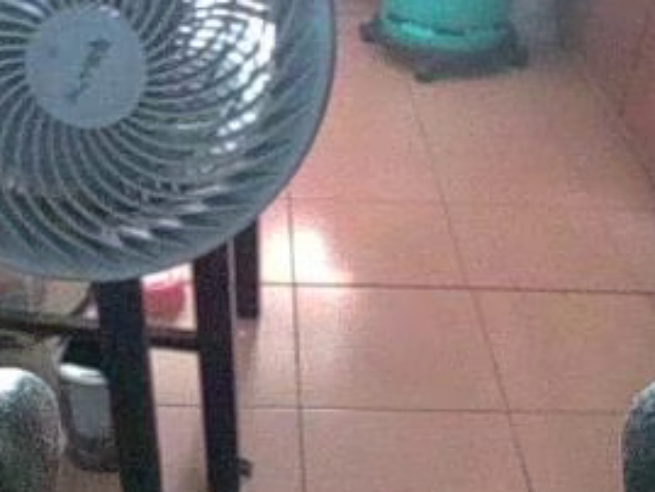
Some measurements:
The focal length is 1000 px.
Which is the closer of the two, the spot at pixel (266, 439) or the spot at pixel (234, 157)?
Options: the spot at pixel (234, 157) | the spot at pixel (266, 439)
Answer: the spot at pixel (234, 157)
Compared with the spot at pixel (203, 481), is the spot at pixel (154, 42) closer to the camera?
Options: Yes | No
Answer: Yes
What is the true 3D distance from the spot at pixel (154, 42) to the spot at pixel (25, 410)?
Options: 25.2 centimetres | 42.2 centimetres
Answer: 42.2 centimetres
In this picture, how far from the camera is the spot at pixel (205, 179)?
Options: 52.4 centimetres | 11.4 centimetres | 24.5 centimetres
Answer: 52.4 centimetres
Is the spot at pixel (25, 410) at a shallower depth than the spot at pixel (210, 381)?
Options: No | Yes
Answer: Yes
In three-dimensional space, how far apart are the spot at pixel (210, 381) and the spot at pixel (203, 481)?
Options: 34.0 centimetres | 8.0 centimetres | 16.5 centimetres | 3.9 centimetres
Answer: 16.5 centimetres
